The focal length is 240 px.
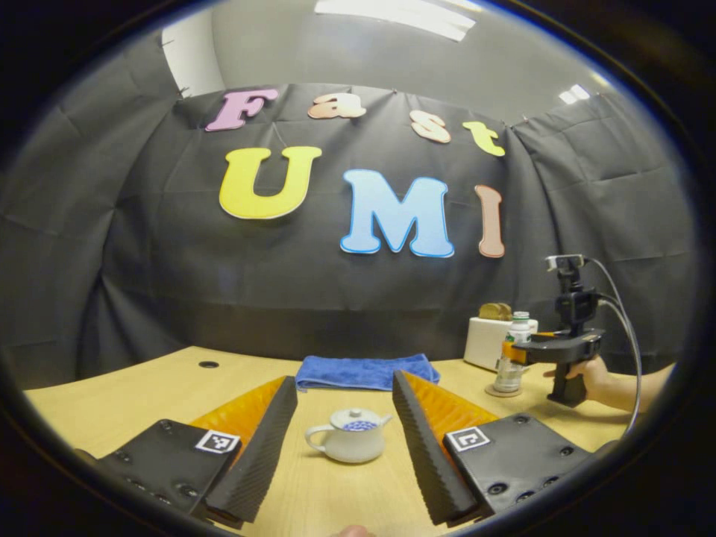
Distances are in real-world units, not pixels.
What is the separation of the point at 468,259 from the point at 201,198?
3.162ft

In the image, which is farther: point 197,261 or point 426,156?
point 426,156

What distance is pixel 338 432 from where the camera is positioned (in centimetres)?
21.8

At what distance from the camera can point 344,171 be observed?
0.776 m

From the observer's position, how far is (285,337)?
0.656m

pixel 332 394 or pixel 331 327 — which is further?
pixel 331 327

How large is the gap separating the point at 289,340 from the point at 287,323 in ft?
0.201

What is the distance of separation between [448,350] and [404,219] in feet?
1.733

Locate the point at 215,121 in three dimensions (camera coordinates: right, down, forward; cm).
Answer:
(-61.5, -76.6, 73.5)

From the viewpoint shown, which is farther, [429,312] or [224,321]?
[429,312]

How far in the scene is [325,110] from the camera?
0.854m

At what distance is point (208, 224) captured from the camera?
0.643 meters

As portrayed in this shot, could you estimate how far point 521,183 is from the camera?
0.904 meters

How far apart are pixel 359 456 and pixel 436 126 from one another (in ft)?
4.290

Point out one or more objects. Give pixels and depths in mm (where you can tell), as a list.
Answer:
- wooden table [114, 403]
- small white teapot [350, 444]: 210 mm

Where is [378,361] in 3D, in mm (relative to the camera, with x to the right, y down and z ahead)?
(63, 301, 636)

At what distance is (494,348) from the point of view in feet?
1.888

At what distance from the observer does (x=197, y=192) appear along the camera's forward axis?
65.3 cm
